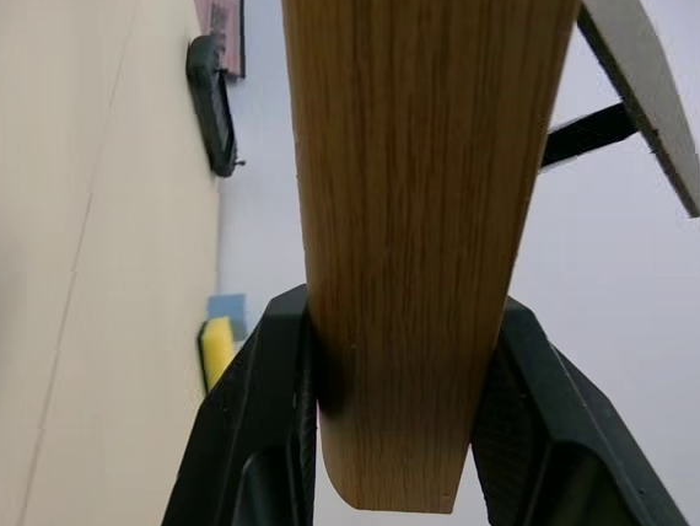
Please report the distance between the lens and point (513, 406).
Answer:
about 6.5 centimetres
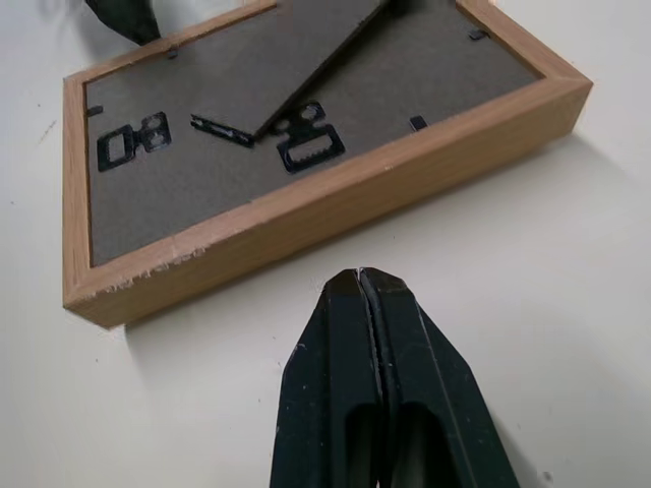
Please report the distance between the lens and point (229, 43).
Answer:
about 18.3 centimetres
